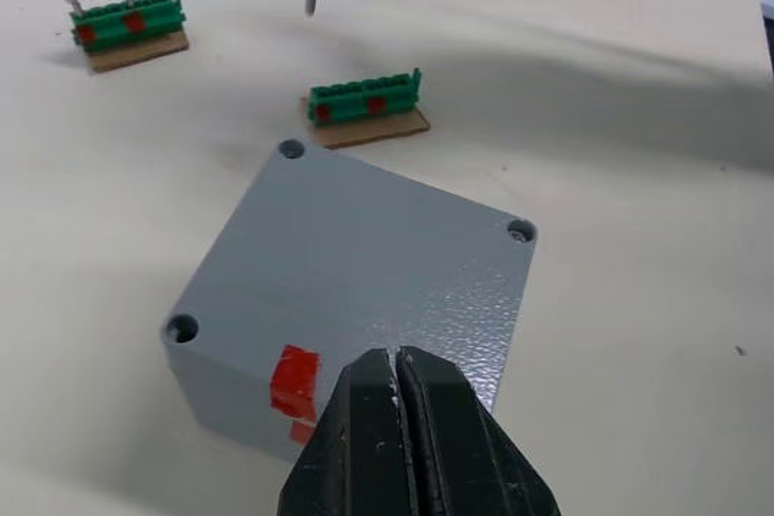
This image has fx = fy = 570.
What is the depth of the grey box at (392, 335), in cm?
13.0
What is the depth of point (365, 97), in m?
0.232
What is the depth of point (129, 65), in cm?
25.9
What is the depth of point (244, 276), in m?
0.135
